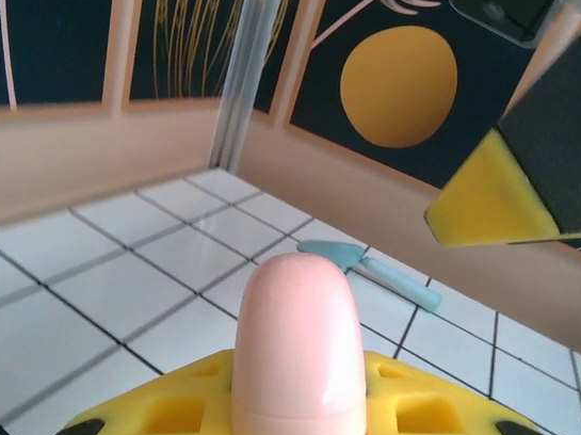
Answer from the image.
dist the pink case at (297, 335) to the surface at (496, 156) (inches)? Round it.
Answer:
4in
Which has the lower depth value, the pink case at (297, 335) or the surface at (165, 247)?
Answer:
The pink case at (297, 335)
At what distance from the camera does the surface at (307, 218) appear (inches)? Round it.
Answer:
27in
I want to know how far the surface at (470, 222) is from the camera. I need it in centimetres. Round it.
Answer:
13cm
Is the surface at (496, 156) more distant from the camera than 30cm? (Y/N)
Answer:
N
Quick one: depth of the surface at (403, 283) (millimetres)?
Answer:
537mm
